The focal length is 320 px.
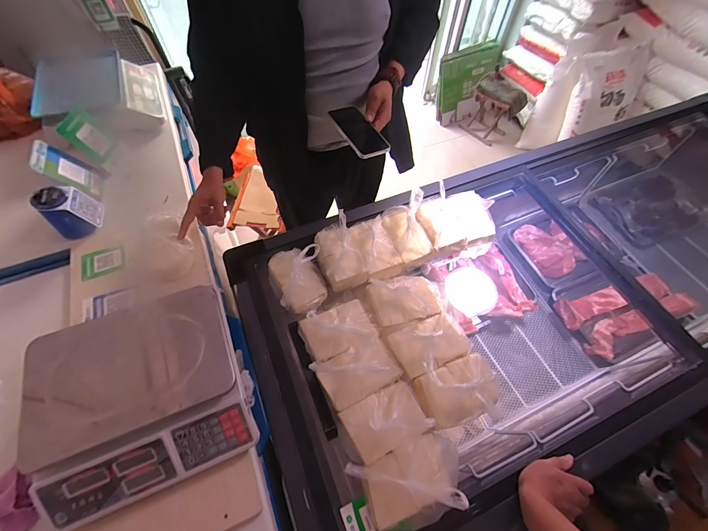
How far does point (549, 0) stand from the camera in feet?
6.704

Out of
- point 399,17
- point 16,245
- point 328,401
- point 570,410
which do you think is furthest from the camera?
point 570,410

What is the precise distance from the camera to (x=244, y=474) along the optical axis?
568 mm

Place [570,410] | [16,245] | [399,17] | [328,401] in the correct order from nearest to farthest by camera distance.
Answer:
[328,401], [399,17], [16,245], [570,410]

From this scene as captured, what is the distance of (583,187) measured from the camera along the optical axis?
4.557ft

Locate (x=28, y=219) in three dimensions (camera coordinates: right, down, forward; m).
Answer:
(-0.872, -0.124, 0.846)

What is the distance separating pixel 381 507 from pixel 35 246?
1037mm

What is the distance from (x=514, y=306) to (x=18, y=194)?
5.092 ft

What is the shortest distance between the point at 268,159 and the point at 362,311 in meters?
0.539

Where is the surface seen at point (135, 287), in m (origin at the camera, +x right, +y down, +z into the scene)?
(-0.510, 0.052, 0.739)

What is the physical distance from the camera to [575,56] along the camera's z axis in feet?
6.341

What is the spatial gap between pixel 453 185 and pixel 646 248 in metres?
0.913

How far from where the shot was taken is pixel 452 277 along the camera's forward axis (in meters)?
1.898

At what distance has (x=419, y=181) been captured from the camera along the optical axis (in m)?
2.384

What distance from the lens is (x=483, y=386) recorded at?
0.633m

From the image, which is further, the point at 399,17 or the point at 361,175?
the point at 361,175

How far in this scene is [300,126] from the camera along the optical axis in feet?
2.662

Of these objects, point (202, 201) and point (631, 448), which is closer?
point (202, 201)

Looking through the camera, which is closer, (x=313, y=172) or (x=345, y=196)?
(x=313, y=172)

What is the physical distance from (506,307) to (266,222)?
1.098m

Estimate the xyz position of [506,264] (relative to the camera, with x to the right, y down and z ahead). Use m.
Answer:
(0.602, -0.006, 1.247)

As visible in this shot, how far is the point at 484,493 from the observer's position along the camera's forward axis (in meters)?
0.636

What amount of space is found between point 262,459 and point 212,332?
11.27 inches
